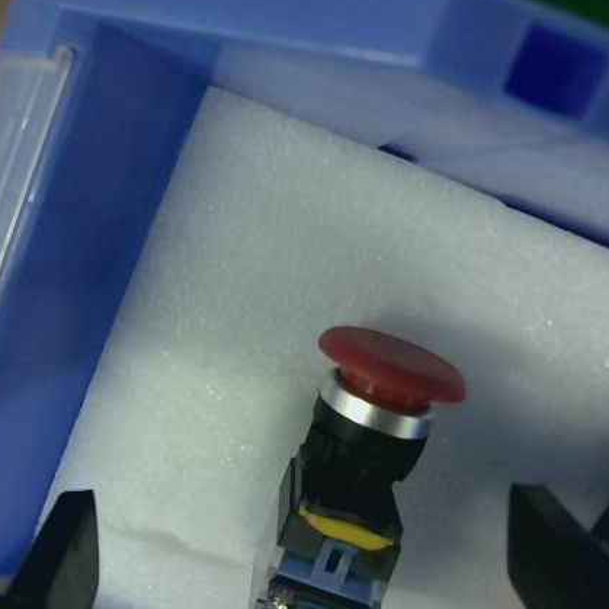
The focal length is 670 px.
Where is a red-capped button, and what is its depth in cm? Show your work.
Location: (384, 369)
Opposite edges: (318, 345), (461, 400)
Span in the image = sqrt((461 - 318)**2 + (400 - 345)**2) = 153 px
Physical span ~ 3.6 cm
Depth = focal length * physical span / span in the image = 670 * 3.6 / 153 = 15.8 cm
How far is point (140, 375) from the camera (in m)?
0.20
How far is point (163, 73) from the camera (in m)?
0.17
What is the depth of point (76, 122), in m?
0.16
